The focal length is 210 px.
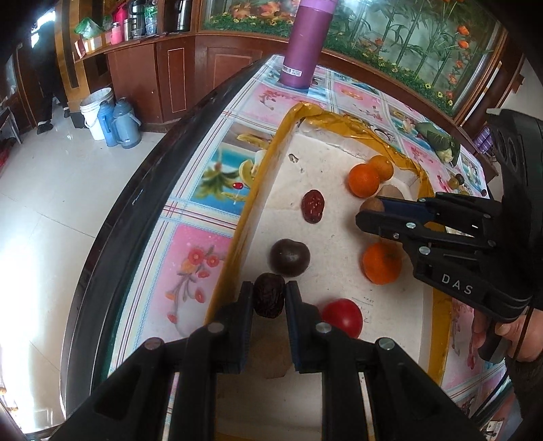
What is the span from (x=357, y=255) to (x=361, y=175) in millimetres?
78

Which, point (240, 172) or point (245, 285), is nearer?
point (245, 285)

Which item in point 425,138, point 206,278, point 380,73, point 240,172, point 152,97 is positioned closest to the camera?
point 206,278

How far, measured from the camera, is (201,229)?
156 millimetres

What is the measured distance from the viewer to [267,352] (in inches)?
4.26

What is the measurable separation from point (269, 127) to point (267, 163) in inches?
5.19

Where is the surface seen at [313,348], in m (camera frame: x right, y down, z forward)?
(0.017, 0.043, 0.069)

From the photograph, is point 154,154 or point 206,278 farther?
point 154,154

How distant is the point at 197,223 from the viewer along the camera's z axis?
0.515ft

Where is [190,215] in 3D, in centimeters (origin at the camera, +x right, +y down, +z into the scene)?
(-6.2, -1.5, 15.9)

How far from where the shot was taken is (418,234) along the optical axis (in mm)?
106

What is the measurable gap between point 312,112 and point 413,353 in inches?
10.39

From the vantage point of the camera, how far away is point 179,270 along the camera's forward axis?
0.455 ft

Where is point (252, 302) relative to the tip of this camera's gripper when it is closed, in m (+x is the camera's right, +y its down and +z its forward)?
(-0.008, 0.000, -0.028)

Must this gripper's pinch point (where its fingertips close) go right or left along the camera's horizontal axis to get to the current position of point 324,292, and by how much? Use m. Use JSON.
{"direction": "right", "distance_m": 0.043}

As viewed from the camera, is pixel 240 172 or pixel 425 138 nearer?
pixel 240 172

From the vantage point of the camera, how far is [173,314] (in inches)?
4.88

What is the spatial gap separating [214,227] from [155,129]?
1479 mm

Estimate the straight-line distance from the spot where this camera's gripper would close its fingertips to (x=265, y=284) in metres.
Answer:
0.019

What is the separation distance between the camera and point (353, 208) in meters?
0.194

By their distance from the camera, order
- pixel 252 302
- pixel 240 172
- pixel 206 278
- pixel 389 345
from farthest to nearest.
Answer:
pixel 240 172, pixel 206 278, pixel 252 302, pixel 389 345

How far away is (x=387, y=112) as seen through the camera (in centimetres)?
36.8

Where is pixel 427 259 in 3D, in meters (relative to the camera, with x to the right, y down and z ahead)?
(0.088, 0.014, 0.091)

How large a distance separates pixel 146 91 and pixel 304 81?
121.8 cm

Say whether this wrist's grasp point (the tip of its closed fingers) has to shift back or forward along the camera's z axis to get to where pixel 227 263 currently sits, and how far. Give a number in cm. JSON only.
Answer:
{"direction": "back", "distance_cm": 2.9}

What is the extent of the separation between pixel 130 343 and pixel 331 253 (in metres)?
0.170

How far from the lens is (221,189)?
6.92 inches
